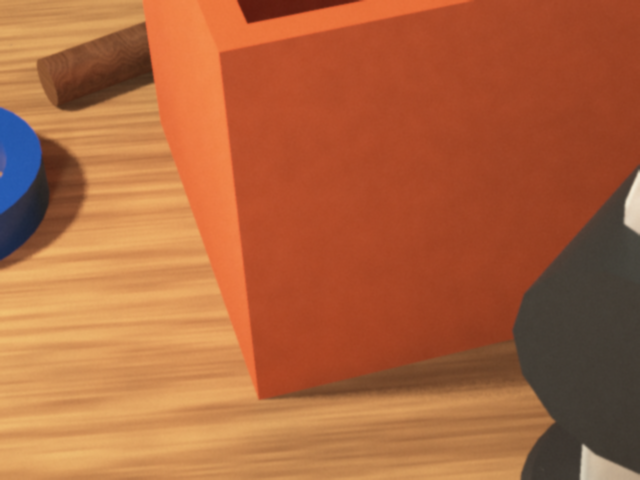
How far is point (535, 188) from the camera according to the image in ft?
2.127

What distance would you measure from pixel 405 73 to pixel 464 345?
5.66 inches

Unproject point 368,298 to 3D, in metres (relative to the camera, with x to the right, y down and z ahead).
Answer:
(0.019, 0.023, 0.661)

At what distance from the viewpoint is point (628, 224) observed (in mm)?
499

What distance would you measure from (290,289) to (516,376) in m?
0.104

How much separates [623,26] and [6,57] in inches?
15.13

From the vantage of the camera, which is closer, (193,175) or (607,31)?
(607,31)

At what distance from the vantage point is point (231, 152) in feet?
1.959

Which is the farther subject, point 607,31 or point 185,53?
point 185,53

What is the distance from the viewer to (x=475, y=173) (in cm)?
63.5

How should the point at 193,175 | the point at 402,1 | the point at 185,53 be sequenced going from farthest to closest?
the point at 193,175, the point at 185,53, the point at 402,1

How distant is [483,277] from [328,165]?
9.5cm

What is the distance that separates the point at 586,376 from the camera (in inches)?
20.15

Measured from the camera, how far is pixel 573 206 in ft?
2.165

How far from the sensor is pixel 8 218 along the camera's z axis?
0.747 m

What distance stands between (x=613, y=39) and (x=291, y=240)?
0.140m

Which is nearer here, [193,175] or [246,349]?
[246,349]

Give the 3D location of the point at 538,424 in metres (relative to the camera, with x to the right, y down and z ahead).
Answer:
(0.086, 0.073, 0.661)

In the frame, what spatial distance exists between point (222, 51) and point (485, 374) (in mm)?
193

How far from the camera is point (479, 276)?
670 millimetres

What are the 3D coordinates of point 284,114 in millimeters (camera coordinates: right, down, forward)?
(-13, -44, 593)

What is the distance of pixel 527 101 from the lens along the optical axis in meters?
0.620

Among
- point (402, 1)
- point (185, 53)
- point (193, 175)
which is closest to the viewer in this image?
point (402, 1)
